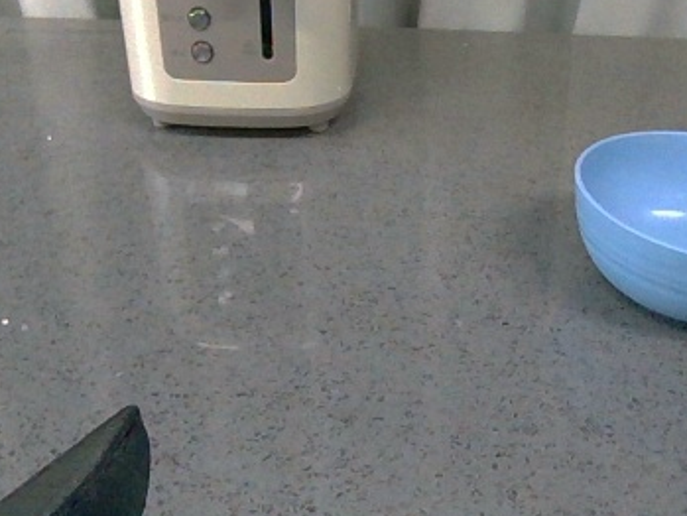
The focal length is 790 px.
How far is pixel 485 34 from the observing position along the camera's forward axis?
2.523ft

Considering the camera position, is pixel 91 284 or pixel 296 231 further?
pixel 296 231

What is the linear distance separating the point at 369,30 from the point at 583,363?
1.703 ft

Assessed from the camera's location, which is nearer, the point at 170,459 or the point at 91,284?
the point at 170,459

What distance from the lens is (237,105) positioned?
20.59 inches

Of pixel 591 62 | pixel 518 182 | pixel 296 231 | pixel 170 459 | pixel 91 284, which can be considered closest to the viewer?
pixel 170 459

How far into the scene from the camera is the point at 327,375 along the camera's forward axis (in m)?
0.334

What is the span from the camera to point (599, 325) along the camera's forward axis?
14.28 inches

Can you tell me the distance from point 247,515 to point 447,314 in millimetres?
144

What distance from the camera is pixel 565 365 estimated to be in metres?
0.338

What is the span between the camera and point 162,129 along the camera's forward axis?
0.557 meters

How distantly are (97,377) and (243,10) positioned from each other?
10.08 inches

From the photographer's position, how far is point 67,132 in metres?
0.554

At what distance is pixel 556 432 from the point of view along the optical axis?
30.4 centimetres

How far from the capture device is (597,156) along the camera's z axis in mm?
398

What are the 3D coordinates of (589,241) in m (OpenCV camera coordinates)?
(0.115, -0.008, 0.360)

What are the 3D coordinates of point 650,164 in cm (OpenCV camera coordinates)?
(16.7, -5.1, 41.7)

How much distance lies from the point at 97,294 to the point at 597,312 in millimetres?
241

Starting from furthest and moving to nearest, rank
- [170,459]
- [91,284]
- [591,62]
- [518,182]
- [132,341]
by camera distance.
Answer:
1. [591,62]
2. [518,182]
3. [91,284]
4. [132,341]
5. [170,459]

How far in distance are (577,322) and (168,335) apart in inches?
7.44

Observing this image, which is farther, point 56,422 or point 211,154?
point 211,154

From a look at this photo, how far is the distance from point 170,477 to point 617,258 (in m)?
0.208

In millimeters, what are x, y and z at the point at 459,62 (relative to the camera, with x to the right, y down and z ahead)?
(104, -175, 699)
